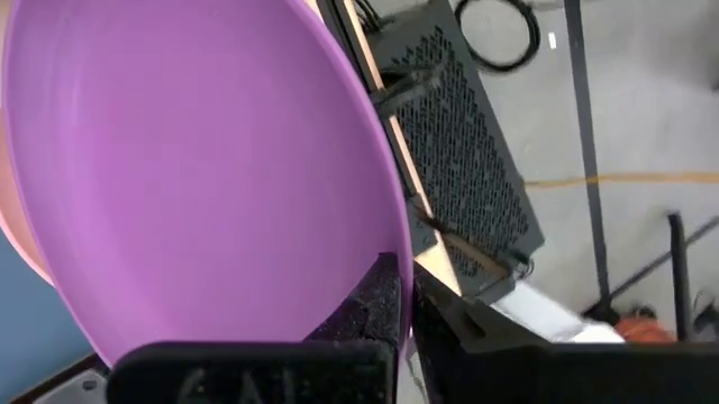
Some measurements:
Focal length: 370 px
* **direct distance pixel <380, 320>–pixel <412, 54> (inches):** 23.2
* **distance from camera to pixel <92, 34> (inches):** 5.3
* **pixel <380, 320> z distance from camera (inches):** 2.6
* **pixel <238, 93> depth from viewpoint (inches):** 5.0
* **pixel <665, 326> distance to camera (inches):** 91.8
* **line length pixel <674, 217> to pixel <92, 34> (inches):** 101.5
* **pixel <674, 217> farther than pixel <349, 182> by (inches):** 72.8
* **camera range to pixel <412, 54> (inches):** 23.1
